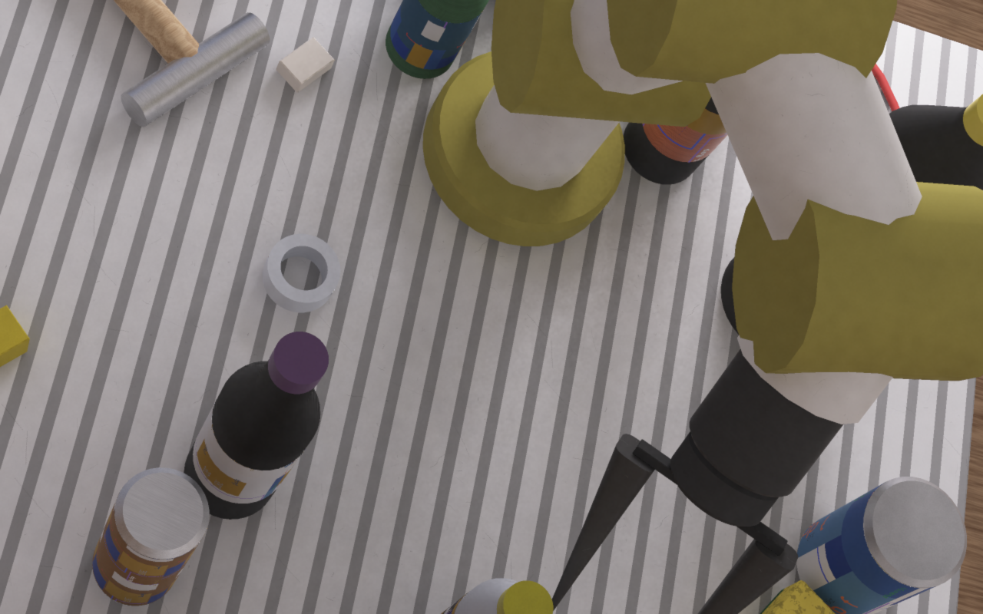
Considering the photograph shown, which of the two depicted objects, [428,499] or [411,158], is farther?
[411,158]

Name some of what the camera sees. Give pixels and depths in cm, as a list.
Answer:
- can [883,547]: 122.2 cm
- bottle [259,427]: 107.5 cm

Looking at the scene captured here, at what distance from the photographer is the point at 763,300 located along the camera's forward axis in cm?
103.9

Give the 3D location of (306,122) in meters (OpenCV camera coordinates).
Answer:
(-0.130, -0.129, 1.333)

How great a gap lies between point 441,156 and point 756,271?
33.2 cm

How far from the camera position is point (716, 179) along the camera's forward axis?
1.42m

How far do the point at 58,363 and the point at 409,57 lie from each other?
331 mm

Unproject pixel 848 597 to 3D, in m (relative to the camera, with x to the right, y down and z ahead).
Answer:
(0.238, 0.194, 1.276)

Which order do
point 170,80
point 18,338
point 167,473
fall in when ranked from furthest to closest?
point 170,80, point 18,338, point 167,473

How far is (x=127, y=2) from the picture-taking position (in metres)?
1.30

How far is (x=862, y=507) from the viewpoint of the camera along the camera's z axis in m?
1.24

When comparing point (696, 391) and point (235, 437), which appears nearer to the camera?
point (235, 437)

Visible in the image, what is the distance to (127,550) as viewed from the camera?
3.514 ft

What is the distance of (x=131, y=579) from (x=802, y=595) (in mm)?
452

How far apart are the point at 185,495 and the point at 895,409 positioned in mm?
563

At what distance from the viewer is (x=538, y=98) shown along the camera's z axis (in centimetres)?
116.8

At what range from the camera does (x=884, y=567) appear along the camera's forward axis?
1220mm

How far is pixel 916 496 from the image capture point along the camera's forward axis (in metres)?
1.24
